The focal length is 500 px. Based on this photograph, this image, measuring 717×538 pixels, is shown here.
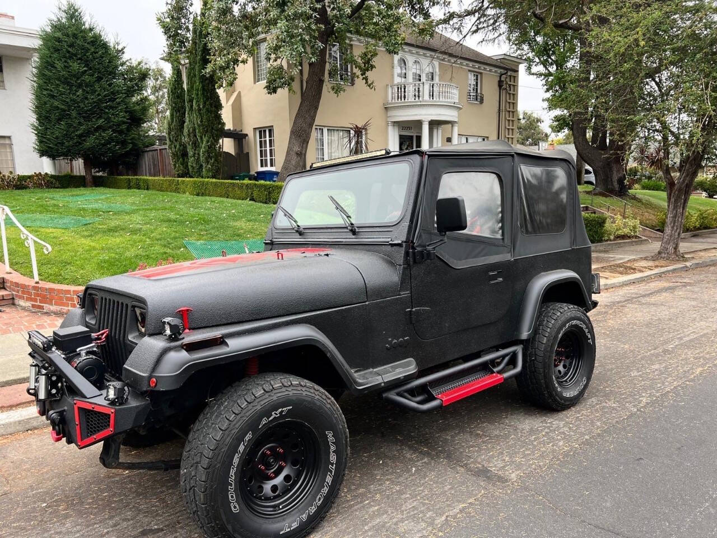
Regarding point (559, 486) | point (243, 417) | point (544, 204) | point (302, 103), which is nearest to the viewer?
point (243, 417)

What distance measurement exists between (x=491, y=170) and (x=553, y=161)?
91 centimetres

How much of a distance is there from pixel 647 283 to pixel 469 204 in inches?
313

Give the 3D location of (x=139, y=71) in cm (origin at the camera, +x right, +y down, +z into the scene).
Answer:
(-886, -798, 2028)

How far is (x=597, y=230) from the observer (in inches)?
564

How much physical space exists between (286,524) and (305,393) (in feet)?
2.07

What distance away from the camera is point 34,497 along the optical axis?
2959mm

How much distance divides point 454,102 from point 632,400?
1919 cm

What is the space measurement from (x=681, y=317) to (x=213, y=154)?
15.7 m

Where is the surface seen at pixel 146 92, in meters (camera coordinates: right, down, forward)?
(-9.27, -7.72, 21.94)

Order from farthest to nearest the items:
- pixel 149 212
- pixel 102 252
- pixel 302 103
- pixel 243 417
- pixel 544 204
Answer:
pixel 302 103 → pixel 149 212 → pixel 102 252 → pixel 544 204 → pixel 243 417

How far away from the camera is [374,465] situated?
10.5 ft

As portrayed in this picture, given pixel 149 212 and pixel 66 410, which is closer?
pixel 66 410

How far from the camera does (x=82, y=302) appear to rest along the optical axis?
3.07 meters

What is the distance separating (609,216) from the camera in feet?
51.2

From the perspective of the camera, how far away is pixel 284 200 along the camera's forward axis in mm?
4059

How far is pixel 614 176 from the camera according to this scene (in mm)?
20891

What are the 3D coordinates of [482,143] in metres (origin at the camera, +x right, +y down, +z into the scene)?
(0.93, -0.94, 3.75)

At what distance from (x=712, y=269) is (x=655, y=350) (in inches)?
300

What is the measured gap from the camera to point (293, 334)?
249cm

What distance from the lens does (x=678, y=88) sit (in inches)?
395

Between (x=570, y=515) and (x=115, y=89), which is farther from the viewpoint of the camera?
(x=115, y=89)

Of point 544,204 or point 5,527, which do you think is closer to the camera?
point 5,527
